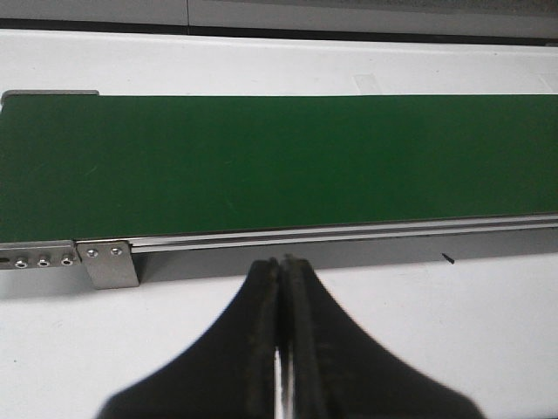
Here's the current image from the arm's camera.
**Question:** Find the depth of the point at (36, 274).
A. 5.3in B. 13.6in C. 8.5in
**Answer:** B

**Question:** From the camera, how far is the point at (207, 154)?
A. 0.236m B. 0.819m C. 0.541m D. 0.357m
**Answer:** D

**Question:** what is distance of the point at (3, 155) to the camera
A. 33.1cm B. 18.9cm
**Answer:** A

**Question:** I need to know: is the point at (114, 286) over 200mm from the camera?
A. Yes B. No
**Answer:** A

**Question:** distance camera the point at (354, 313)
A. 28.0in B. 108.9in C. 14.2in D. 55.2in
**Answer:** C

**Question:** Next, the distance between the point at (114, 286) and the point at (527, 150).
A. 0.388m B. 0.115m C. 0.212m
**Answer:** A

